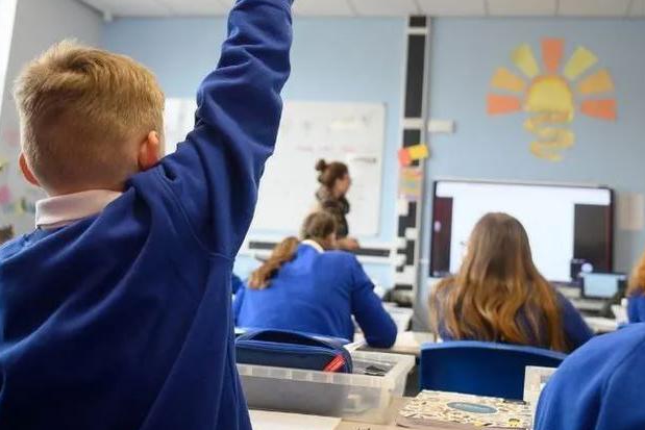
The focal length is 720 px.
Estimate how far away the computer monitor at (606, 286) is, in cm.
453.1
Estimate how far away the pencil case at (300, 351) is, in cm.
130.1
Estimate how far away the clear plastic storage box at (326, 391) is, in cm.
126.8
